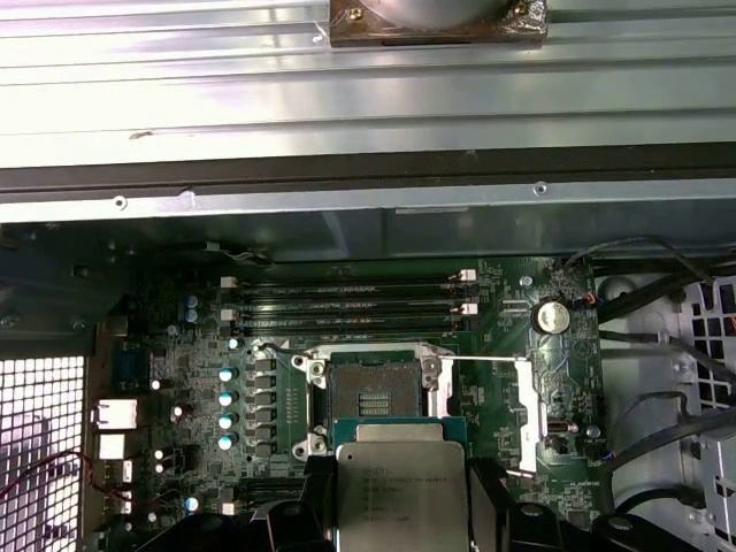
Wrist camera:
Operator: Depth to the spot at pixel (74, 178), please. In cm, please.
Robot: Roughly 15.0 centimeters
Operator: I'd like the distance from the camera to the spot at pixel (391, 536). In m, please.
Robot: Roughly 0.138 meters
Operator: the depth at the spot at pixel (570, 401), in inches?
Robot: Roughly 11.1 inches
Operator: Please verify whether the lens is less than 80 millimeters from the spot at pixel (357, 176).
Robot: Nope
